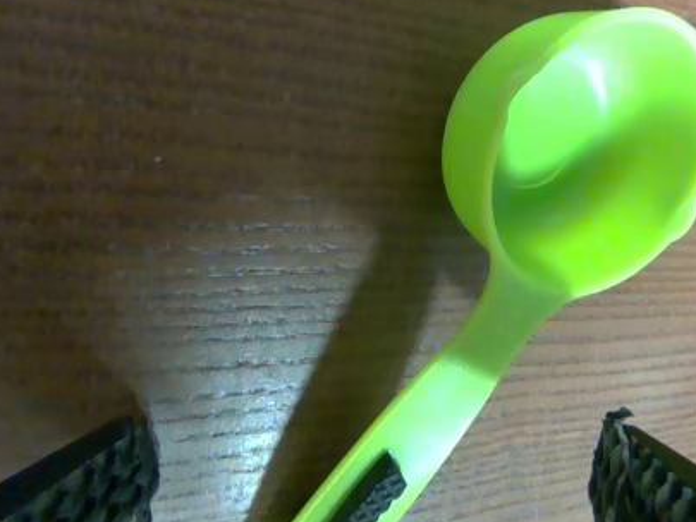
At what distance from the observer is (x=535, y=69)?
77 mm

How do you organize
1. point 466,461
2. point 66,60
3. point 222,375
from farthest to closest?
1. point 466,461
2. point 222,375
3. point 66,60

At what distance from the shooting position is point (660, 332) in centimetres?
14.3

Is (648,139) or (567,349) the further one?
(567,349)

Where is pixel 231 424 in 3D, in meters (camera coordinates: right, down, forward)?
(-0.022, 0.031, 0.106)

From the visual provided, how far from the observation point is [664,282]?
137 mm

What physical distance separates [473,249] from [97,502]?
0.259 feet

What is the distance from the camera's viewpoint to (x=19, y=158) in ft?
0.27

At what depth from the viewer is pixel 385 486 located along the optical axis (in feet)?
0.34

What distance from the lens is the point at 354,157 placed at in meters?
0.10

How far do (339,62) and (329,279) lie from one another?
0.125 feet

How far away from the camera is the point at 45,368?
0.09m

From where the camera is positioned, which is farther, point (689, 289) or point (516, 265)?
point (689, 289)

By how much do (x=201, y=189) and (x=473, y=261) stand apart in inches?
2.20

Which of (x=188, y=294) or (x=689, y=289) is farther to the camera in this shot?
(x=689, y=289)

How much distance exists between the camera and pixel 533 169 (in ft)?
0.35

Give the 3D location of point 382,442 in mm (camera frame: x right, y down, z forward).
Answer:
(6, 33, 102)

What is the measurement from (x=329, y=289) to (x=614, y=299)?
7.4 cm

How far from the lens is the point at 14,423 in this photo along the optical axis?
3.65 inches

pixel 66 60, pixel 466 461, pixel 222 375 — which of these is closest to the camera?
pixel 66 60

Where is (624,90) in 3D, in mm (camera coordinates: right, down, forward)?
(50, -31, 98)

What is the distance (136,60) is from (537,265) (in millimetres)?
72

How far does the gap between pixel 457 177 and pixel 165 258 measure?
0.05 metres
